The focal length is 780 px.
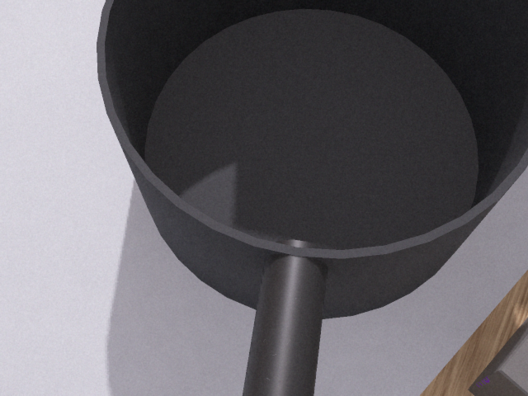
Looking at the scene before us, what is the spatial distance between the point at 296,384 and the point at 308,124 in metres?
0.17

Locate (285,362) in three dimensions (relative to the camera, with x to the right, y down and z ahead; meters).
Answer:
(0.007, 0.050, 0.238)

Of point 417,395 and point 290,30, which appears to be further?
point 290,30

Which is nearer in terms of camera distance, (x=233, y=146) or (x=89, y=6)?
(x=233, y=146)

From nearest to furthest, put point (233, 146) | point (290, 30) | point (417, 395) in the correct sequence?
point (417, 395) < point (233, 146) < point (290, 30)

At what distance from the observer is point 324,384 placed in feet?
1.10

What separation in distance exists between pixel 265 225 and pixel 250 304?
38 mm

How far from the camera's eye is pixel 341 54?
39.4cm

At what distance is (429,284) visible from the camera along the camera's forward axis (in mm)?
353

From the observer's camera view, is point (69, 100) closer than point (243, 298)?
No

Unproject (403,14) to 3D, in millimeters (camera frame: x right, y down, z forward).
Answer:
(69, -90, 384)

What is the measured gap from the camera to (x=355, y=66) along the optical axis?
391 mm

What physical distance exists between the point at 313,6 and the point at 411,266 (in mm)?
171

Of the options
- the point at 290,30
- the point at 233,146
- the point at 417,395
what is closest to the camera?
the point at 417,395

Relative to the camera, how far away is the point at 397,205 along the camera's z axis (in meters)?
0.36

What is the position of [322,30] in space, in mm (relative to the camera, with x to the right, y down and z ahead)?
(30, -85, 399)

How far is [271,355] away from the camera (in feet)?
0.79

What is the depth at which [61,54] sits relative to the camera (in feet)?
1.30

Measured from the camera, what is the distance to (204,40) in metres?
0.40

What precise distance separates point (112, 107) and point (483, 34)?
0.17m

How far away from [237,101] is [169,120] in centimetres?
3.4

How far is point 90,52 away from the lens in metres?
0.40

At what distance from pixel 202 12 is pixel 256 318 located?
0.587 ft
